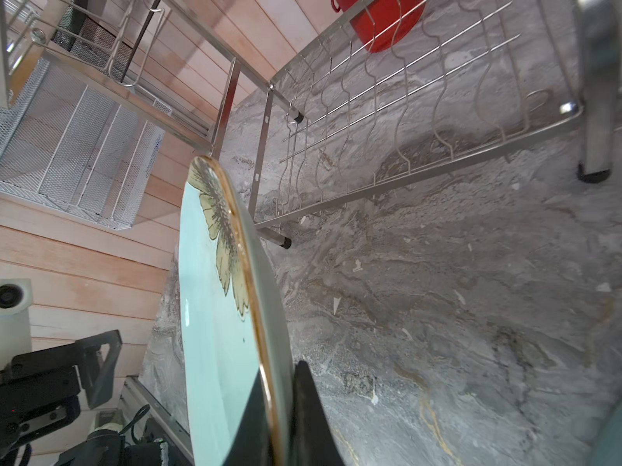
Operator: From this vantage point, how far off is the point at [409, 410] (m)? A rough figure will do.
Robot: Close to 0.24 metres.
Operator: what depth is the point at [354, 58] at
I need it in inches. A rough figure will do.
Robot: 17 inches, roughly.
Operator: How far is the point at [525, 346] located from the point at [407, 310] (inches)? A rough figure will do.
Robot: Approximately 3 inches.
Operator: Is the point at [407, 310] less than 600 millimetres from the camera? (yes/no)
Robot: Yes.
